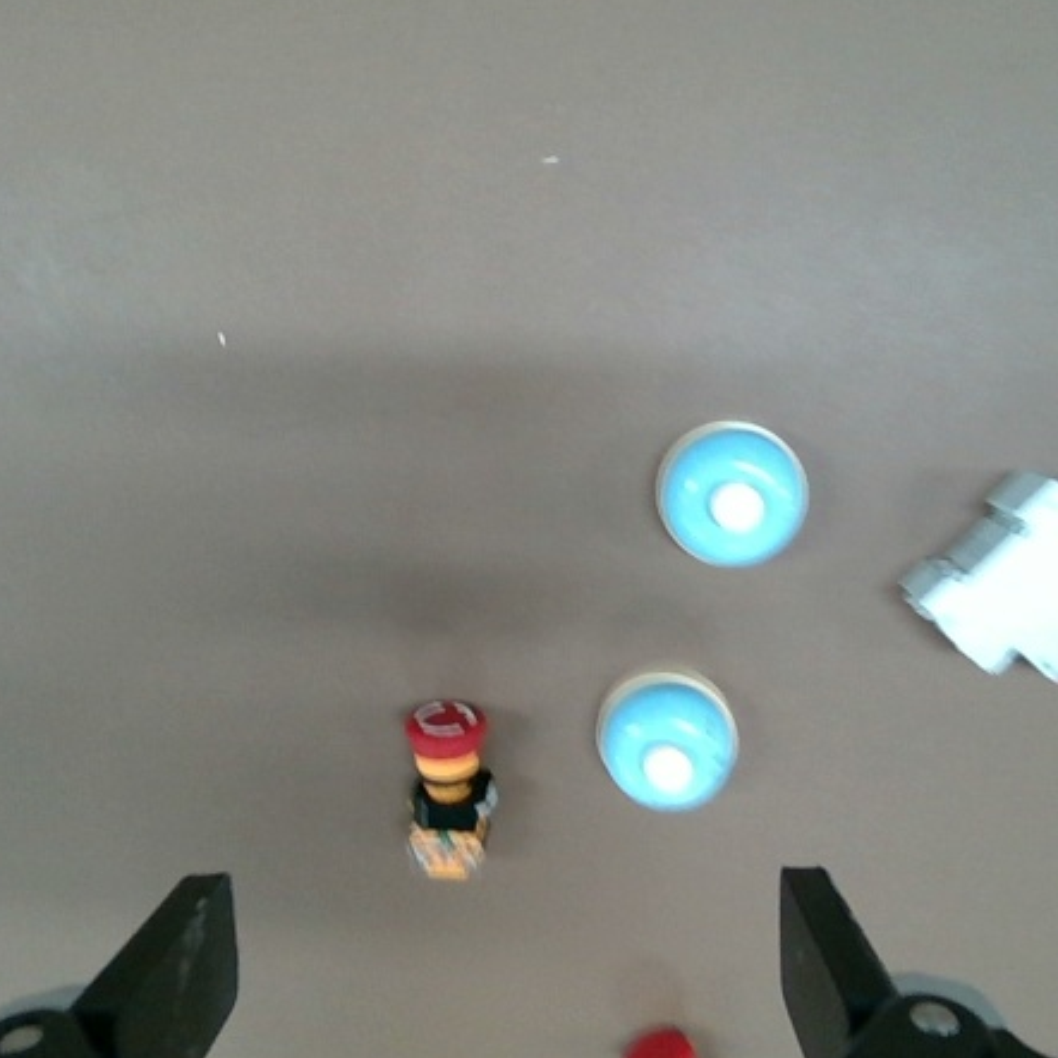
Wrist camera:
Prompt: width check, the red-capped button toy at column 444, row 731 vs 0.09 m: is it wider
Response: no

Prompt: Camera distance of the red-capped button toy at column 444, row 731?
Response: Somewhere near 0.422 m.

